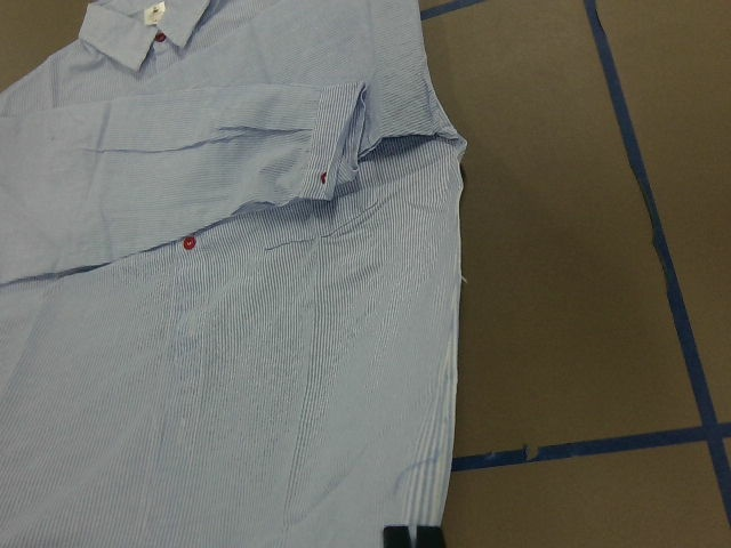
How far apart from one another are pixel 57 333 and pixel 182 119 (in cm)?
24.1

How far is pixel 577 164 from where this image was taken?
16.72 inches

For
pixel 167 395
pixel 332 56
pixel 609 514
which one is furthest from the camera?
pixel 332 56

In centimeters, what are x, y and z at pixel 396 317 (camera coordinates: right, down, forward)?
(2.4, 3.6, 41.8)

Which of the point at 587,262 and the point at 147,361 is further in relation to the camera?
the point at 147,361

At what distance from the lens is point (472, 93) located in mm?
461

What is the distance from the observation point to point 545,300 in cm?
40.8

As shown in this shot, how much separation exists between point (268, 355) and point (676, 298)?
0.320 m

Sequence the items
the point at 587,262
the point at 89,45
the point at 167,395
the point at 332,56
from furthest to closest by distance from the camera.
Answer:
the point at 89,45
the point at 332,56
the point at 167,395
the point at 587,262

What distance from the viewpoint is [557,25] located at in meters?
0.455

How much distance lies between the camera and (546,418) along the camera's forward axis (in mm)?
389

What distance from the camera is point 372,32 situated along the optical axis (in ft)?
1.624

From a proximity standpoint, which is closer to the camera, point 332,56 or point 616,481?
point 616,481

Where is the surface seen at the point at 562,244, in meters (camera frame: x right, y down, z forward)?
(0.153, -0.021, 0.414)

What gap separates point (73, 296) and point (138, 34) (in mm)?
288

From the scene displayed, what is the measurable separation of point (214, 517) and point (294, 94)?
0.378m

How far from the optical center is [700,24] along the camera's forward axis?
42.5 cm

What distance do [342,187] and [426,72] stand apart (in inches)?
4.94

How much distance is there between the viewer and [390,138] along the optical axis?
46.8cm

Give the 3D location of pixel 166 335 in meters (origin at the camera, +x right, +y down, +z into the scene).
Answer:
(-0.181, 0.057, 0.476)

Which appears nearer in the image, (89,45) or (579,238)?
(579,238)

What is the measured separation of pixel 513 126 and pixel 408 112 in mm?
91

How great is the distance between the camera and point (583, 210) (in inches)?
16.37
